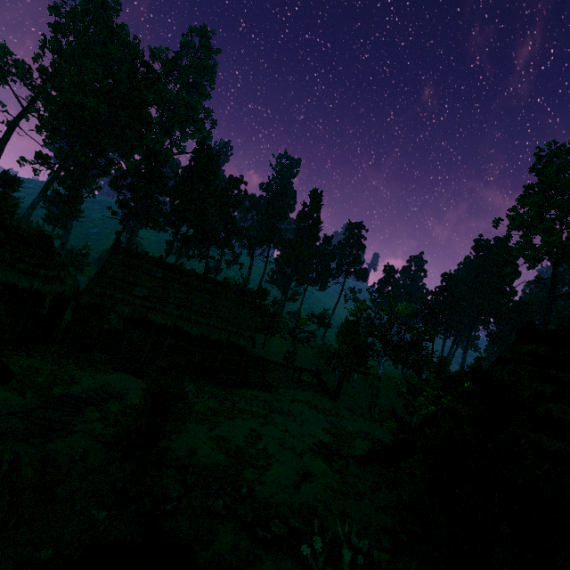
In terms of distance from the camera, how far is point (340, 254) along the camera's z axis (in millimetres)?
69250

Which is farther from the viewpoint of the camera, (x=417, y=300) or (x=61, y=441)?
(x=417, y=300)

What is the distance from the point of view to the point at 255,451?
12.5 meters

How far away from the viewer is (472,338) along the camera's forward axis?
67.8m

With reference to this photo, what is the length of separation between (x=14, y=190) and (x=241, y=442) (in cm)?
4534

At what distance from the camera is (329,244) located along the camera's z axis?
67.6m

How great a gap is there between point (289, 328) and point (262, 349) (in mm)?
8394

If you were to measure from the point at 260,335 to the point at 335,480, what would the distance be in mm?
43516

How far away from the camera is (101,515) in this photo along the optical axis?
7.16 meters

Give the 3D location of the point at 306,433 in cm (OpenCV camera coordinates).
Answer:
(124, 842, 1619)

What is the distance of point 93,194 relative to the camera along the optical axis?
61.3 m

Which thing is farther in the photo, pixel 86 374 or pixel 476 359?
pixel 86 374

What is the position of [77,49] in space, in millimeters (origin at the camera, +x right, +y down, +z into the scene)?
(-36302, -41121, 49750)

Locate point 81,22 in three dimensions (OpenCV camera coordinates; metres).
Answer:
(-39.18, -50.50, 54.88)

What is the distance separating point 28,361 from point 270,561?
14.6 metres

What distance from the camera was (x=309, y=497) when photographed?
10.3 meters

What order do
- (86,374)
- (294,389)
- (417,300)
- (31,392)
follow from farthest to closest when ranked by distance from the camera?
(417,300) → (294,389) → (86,374) → (31,392)

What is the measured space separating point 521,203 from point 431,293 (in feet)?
80.2

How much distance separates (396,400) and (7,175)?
62.6 meters

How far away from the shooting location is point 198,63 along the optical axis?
67.4 m

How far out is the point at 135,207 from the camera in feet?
148

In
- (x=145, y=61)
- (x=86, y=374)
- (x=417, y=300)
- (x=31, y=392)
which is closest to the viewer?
(x=31, y=392)

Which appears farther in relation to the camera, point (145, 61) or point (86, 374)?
point (145, 61)
